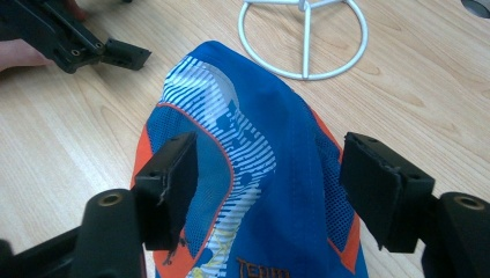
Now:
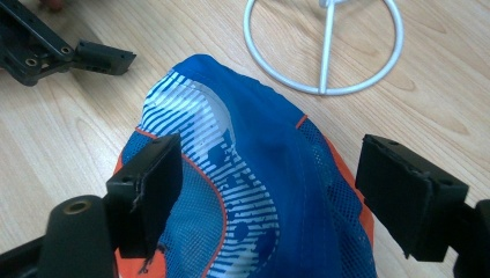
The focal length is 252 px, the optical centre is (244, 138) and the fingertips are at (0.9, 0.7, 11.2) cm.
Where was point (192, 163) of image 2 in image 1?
[204, 129]
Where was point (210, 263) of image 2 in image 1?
[220, 206]
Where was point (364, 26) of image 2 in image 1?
[336, 26]
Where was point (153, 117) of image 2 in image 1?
[172, 92]
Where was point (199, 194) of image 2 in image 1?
[209, 154]
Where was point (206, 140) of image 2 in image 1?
[214, 111]
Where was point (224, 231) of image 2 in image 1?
[232, 181]
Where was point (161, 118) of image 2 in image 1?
[178, 93]
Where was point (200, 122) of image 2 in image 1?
[209, 96]
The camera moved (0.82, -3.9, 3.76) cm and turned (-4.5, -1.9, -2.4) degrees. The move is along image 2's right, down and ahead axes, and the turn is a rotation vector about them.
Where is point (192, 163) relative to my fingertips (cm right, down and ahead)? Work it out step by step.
Same point in image 1: (204, 129)
Lens distortion: small
With the camera's turn undone = (204, 129) rotated by (4.5, 1.9, 2.4) degrees = (213, 108)
Shift in y = 108 − 163 = -55 px
Pixels from centre = 108 − 138 = -30 px
Depth = (focal length × move down − pixels from centre × move ahead) ÷ shift = (252 × (-3.9) − (-30) × 3.76) ÷ (-55) = (-982.8 − (-112.8)) ÷ (-55) = -870 ÷ (-55) = 15.8 cm
Right of the camera = (x − centre x) × depth ÷ focal length = (192 − 244) × 15.8 ÷ 252 = -3.3 cm
Down from the camera = (y − centre y) × depth ÷ focal length = (163 − 138) × 15.8 ÷ 252 = 1.6 cm
Offset = (right, down, depth) − fingertips = (-3.3, 1.6, 15.8) − (0.9, 0.7, 11.2) = (-4.2, 0.9, 4.6) cm
Is that point where the fingertips would close? no
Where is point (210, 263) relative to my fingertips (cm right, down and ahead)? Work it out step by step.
Same point in image 1: (220, 206)
Lens distortion: small
With the camera's turn undone = (220, 206) rotated by (4.5, 1.9, 2.4) degrees = (226, 184)
Shift in y = 184 − 263 = -79 px
Pixels from centre = 184 − 138 = 46 px
Depth = (focal length × move down − pixels from centre × move ahead) ÷ shift = (252 × (-3.9) − 46 × 3.76) ÷ (-79) = (-982.8 − 172.96) ÷ (-79) = -1155.76 ÷ (-79) = 14.6 cm
Right of the camera = (x − centre x) × depth ÷ focal length = (210 − 244) × 14.6 ÷ 252 = -2.0 cm
Down from the camera = (y − centre y) × depth ÷ focal length = (263 − 138) × 14.6 ÷ 252 = 7.2 cm
Offset = (right, down, depth) − fingertips = (-2.0, 7.2, 14.6) − (0.9, 0.7, 11.2) = (-2.9, 6.5, 3.4) cm
Is that point where the fingertips would close? no
